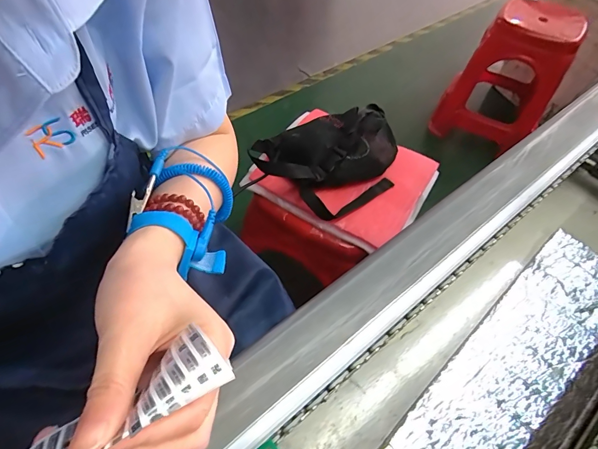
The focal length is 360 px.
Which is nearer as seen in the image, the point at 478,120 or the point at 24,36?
the point at 24,36

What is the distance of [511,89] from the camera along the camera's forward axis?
162.0 centimetres

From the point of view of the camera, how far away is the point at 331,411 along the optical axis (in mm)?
315

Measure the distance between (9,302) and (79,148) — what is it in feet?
0.388

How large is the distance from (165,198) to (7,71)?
122 mm

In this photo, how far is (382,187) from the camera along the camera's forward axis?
0.680 metres

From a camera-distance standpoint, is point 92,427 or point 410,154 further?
point 410,154

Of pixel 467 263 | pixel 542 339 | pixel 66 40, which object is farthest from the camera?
pixel 542 339

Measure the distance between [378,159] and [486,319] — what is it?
385mm

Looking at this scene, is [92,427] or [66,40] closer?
[92,427]

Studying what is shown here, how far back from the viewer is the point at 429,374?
1.103 feet

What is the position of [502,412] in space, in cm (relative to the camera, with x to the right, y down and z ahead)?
(17.4, 16.1, 31.8)

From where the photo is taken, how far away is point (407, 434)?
11.89 inches

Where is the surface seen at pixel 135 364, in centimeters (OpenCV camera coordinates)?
(-7.2, 6.1, 15.7)

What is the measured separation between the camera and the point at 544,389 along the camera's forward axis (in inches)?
13.09

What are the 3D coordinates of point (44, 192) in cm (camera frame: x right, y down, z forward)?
(-16.1, -2.0, 22.6)

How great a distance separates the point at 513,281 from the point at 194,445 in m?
0.370

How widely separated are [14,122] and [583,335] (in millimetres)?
480

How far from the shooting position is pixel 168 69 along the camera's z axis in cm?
25.0

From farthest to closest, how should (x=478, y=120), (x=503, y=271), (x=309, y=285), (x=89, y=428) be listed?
(x=478, y=120), (x=309, y=285), (x=503, y=271), (x=89, y=428)

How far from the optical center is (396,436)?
0.985 ft

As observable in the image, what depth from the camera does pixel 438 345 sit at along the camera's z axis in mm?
357
